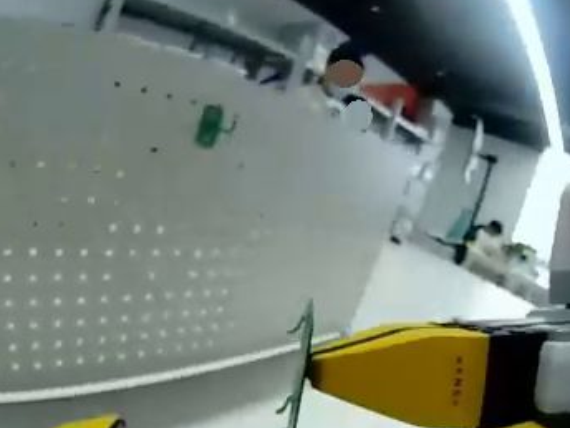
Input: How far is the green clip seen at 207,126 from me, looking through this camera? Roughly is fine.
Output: 34 cm
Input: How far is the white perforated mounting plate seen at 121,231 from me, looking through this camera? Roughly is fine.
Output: 31 cm
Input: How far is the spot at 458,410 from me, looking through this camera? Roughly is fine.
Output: 7 cm
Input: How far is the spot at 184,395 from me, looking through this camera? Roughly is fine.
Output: 39 cm
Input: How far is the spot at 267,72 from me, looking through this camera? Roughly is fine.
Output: 312 cm
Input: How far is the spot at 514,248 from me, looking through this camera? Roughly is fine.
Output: 333 cm
